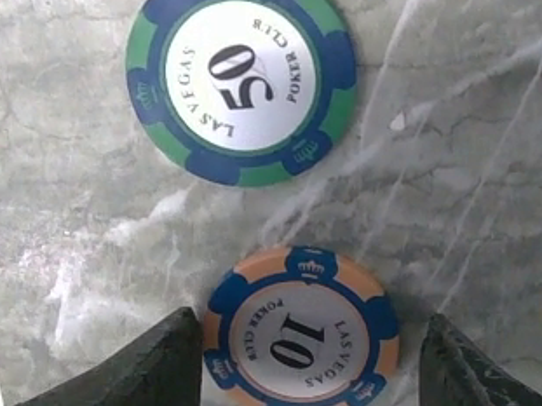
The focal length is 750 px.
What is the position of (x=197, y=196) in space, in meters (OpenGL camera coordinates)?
(-0.013, 0.001, -0.145)

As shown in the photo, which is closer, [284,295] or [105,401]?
[105,401]

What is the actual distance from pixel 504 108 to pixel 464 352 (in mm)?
45

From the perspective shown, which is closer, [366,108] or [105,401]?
[105,401]

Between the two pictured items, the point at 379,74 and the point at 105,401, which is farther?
the point at 379,74

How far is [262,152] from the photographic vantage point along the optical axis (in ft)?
0.449

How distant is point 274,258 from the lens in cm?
14.5

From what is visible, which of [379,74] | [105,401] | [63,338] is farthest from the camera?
[63,338]

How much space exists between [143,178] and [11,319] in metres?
0.044

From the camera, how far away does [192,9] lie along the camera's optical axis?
13.0 centimetres

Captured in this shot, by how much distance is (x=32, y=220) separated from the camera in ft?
0.493

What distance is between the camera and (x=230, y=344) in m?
0.151

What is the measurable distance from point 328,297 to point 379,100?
39 millimetres

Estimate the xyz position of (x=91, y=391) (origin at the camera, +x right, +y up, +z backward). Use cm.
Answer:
(-2.4, -2.5, -10.1)

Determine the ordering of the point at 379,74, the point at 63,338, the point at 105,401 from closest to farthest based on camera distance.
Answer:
the point at 105,401, the point at 379,74, the point at 63,338

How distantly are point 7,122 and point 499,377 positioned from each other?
9.8 cm

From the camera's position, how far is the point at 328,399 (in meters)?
0.152

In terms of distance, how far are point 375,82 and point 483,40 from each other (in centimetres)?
2.0

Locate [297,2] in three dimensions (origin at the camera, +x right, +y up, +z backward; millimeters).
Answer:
(5, 33, -127)

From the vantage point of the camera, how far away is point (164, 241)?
0.149 metres

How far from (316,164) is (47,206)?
0.052 m

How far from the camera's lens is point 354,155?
0.453 ft

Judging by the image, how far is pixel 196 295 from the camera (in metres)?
0.152
